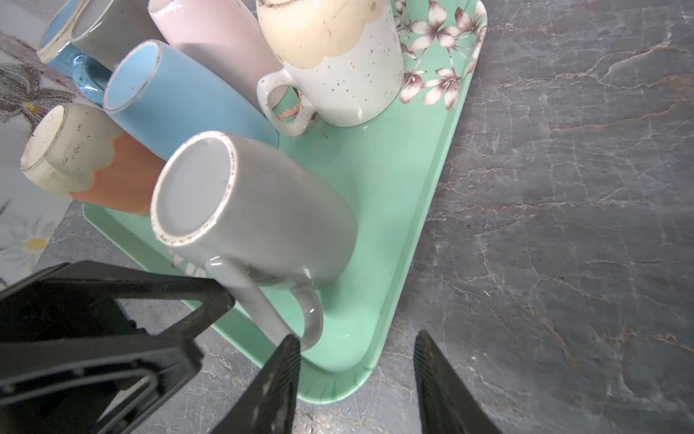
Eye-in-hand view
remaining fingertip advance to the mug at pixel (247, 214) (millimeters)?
32
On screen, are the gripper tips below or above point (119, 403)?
above
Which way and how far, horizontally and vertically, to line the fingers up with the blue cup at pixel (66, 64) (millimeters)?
left by 288, up by 97
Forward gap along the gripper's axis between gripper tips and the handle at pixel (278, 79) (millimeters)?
147
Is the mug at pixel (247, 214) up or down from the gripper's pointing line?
up
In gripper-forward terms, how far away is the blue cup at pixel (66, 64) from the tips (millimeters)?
223
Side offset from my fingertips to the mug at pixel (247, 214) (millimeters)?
left by 45
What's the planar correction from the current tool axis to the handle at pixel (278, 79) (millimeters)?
left by 56, up by 86
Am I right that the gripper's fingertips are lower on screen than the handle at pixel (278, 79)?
yes
